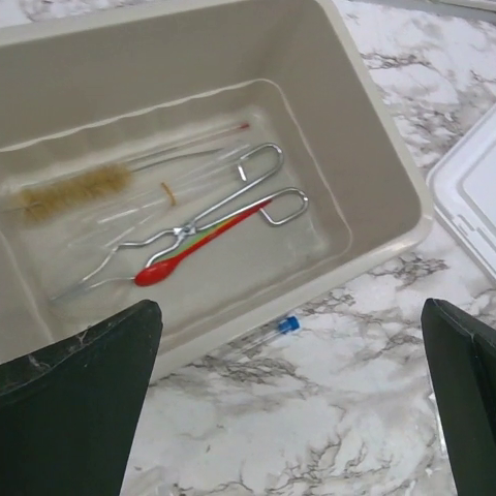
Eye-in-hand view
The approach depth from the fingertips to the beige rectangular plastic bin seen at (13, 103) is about 185 mm.
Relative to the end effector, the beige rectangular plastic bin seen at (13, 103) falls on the left.
